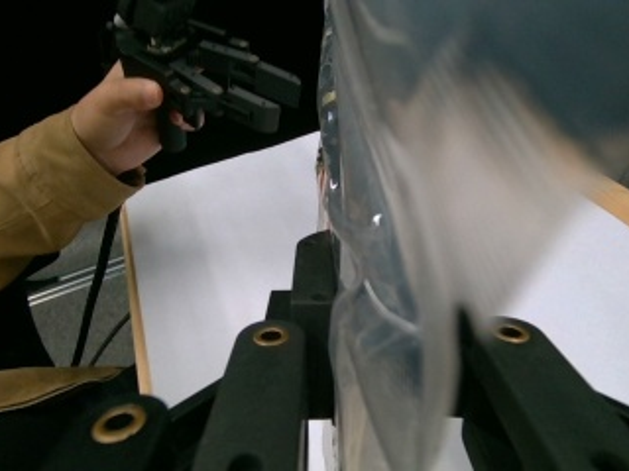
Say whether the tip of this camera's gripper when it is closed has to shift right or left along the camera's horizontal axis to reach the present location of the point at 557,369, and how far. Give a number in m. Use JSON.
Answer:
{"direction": "right", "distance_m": 0.023}

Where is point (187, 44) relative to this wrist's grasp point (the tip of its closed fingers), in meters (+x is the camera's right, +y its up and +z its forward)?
(-0.111, 0.157, 0.225)

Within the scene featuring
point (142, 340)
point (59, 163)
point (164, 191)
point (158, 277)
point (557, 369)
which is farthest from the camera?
point (164, 191)

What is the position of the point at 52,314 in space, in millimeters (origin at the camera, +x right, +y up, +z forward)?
(-824, -251, 1363)

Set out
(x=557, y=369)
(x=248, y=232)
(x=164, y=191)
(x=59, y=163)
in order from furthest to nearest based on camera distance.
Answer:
(x=164, y=191)
(x=248, y=232)
(x=59, y=163)
(x=557, y=369)

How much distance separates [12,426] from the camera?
0.38 metres

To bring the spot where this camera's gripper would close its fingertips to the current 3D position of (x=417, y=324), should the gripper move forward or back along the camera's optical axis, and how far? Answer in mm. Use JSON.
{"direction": "back", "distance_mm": 36}

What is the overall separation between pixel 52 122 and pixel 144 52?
0.447 feet

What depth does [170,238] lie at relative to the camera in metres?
0.52

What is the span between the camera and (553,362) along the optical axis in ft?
0.20

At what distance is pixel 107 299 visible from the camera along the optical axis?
137.9 centimetres

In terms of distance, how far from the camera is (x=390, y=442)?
0.08 metres

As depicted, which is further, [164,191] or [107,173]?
[164,191]

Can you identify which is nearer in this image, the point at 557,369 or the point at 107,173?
the point at 557,369

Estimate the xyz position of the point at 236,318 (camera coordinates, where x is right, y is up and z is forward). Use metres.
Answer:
(-0.076, -0.083, 0.425)

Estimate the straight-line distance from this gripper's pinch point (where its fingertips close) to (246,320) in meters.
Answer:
0.33

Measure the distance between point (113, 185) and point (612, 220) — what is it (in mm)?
519

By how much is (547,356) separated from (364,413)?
0.03m

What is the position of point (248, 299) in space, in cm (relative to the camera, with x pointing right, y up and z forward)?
(-6.7, -6.6, 44.1)

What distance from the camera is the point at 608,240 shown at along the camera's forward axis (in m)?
0.43

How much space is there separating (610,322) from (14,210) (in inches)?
21.83

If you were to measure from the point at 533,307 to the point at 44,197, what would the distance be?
18.42 inches

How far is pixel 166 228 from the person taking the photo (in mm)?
535

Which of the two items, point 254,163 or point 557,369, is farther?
point 254,163

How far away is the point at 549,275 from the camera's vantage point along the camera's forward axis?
0.41 m

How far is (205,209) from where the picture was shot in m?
0.55

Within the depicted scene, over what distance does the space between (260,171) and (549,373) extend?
559mm
